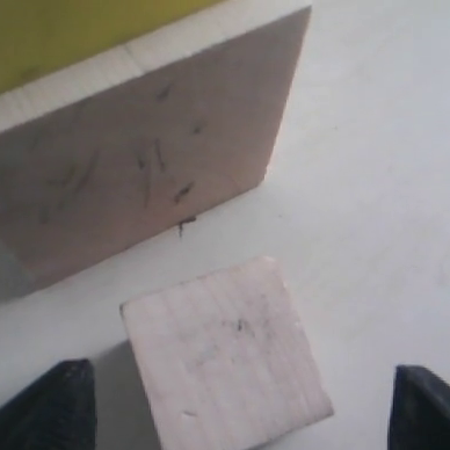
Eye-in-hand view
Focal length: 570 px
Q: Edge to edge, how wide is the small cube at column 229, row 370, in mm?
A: About 37 millimetres
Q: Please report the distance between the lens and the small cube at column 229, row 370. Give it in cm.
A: About 12.7 centimetres
